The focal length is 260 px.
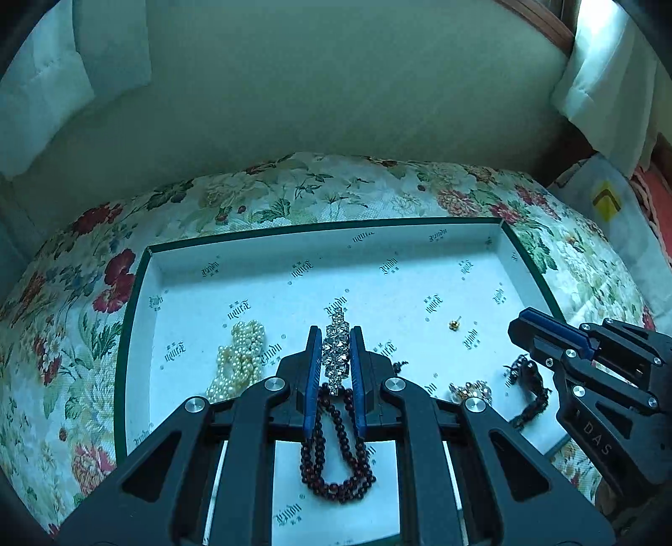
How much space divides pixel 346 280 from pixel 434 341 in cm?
8.3

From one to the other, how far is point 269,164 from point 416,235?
0.215m

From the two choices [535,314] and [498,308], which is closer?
[535,314]

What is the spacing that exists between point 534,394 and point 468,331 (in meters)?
0.086

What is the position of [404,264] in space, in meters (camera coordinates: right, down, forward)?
(0.060, -0.006, 0.217)

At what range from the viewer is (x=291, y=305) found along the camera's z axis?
187 millimetres

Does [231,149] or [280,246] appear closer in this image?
[280,246]

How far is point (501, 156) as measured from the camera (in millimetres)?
474

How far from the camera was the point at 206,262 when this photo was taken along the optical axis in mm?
191

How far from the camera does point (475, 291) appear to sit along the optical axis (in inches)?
8.08

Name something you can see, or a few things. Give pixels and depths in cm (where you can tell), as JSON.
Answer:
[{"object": "rhinestone brooch", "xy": [336, 349], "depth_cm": 11.9}, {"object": "dark red bead strand", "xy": [336, 462]}, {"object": "white-lined tray", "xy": [139, 336], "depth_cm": 14.0}]

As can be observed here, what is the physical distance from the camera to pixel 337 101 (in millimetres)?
333

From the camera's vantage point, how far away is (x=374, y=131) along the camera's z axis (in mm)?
388

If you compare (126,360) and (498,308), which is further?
(498,308)

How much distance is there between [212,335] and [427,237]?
19.5cm

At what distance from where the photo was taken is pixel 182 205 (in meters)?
0.277

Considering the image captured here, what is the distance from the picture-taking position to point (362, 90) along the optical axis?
32.5 centimetres

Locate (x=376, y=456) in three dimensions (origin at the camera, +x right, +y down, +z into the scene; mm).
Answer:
(25, 113, 127)
